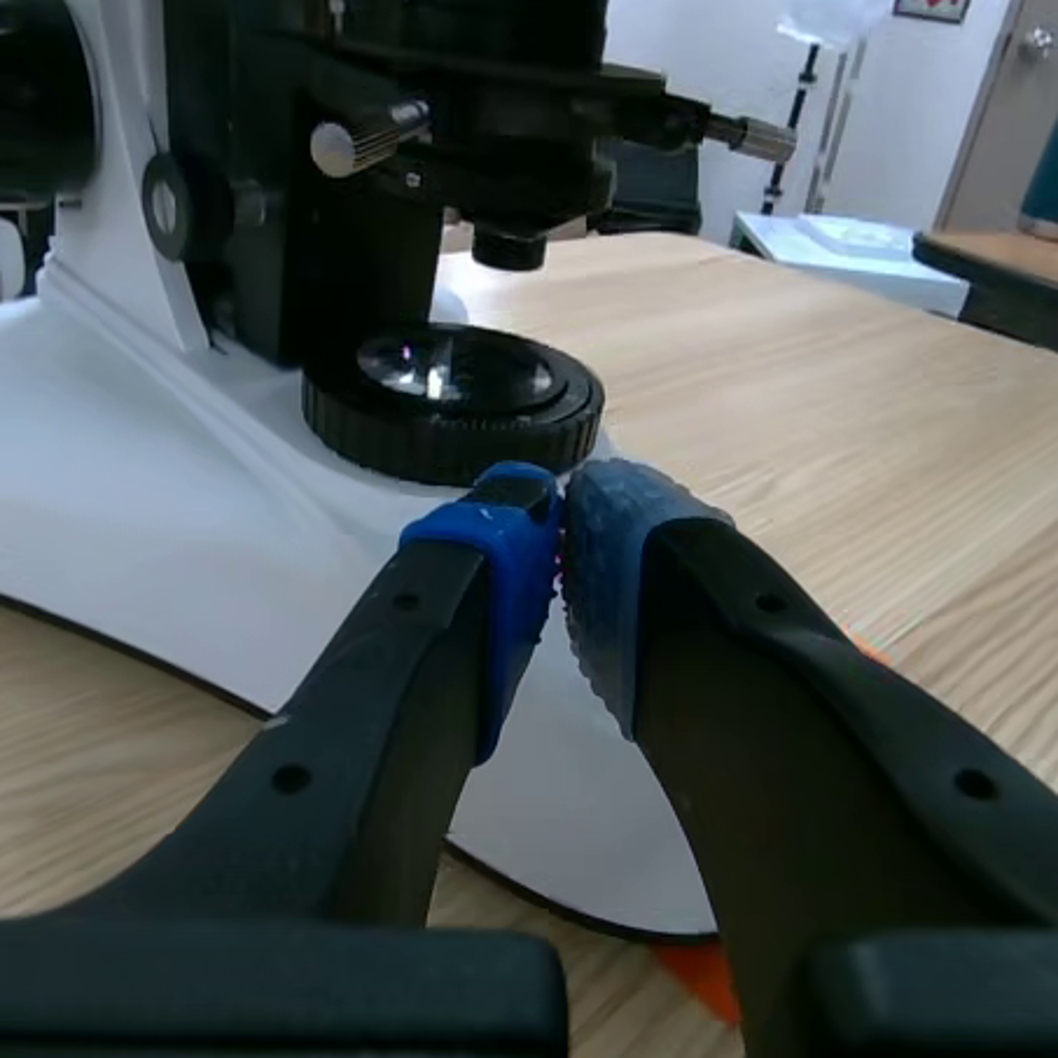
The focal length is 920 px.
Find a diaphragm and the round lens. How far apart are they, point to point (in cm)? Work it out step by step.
Diaphragm: at (519, 178), depth ≈ 17.1 cm
Round lens: at (454, 395), depth ≈ 18.3 cm
Offset in the image plane ≈ 4.1 cm
Depth offset = 18.3 − 17.1 = 1.2 cm
Total distance = √(offset in the image plane² + depth offset²) = √(4.1² + 1.2²) = 4.3 cm
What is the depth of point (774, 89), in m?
2.583
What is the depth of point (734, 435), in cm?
40.5
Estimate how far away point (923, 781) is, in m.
0.078
